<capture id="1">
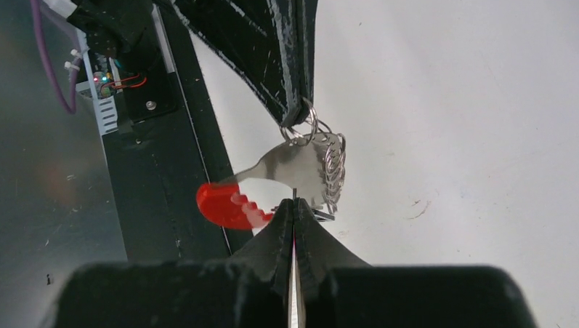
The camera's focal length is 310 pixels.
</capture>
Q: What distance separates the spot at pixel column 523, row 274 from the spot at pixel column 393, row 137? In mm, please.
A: Around 261 millimeters.
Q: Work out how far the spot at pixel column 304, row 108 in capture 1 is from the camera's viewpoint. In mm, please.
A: The spot at pixel column 304, row 108 in capture 1 sits about 132 millimeters away.
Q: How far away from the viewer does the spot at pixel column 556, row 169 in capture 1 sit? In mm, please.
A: Its depth is about 462 millimeters.
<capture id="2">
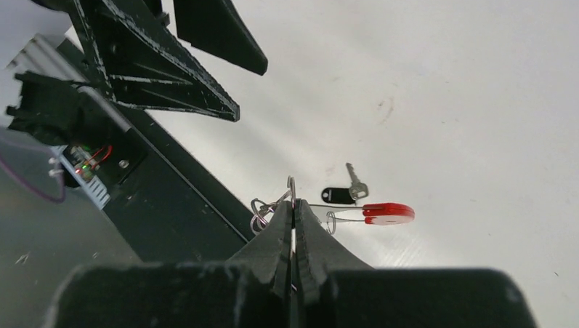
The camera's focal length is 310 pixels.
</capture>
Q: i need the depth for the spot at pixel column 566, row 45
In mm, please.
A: About 400 millimeters from the camera.
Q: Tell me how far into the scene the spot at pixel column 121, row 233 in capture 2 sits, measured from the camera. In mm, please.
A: The depth is 489 millimeters.
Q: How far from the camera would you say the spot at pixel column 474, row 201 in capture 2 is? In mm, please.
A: 382 millimeters or so.
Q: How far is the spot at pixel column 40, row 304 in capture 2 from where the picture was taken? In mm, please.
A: Roughly 494 millimeters from the viewpoint.
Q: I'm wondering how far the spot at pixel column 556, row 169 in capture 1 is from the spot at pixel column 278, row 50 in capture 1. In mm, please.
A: Around 535 millimeters, point to point.
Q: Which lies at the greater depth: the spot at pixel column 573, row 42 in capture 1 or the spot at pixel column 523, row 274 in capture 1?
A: The spot at pixel column 573, row 42 in capture 1 lies farther out.
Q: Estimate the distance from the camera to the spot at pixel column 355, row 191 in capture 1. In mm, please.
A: 446 millimeters.
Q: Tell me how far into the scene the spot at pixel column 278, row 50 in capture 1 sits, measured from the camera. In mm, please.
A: Roughly 123 millimeters.
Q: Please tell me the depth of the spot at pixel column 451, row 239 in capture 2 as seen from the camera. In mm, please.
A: 378 millimeters, roughly.
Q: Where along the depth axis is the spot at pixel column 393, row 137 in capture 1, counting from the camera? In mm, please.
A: Maybe 469 millimeters.
